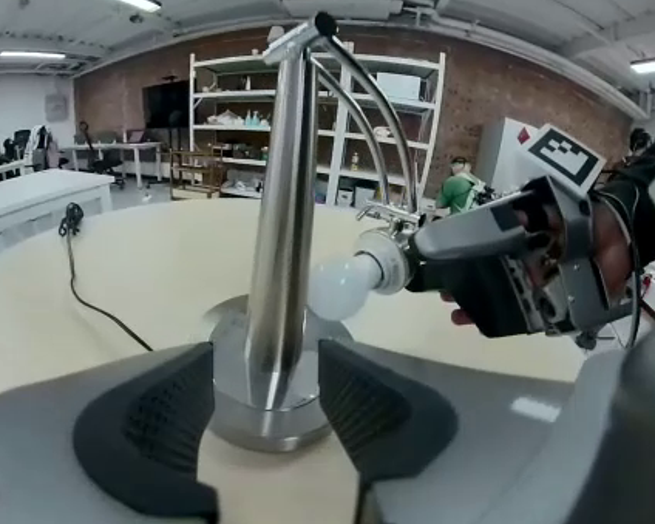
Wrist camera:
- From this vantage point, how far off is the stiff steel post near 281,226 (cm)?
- It's 12.3 cm away.
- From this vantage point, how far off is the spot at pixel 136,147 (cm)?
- It's 268.8 cm away.
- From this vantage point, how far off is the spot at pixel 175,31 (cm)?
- It's 222.2 cm away.
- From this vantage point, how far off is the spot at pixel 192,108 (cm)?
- It's 234.3 cm away.
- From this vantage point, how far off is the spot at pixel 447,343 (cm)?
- It's 28.1 cm away.
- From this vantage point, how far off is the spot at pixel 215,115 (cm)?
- It's 288.2 cm away.
